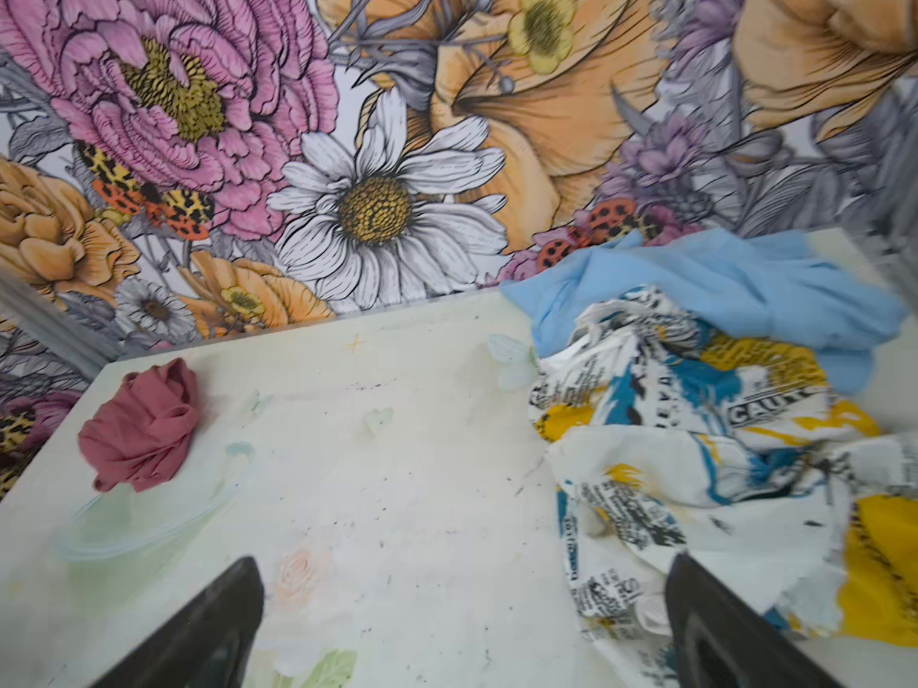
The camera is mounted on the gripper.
Query: Say how far the tool tip is from the light blue cloth at (758, 286). Give it in m.
Result: 0.308 metres from the fingertips.
Query: How far do the fingertips need to slide left or right to match up with the printed cloth at (863, 532)? Give it in m.
Result: Maybe 0.245 metres to the right.
Query: please estimate depth for the printed cloth at (863, 532)
Give it in m.
Result: Maybe 0.245 metres.
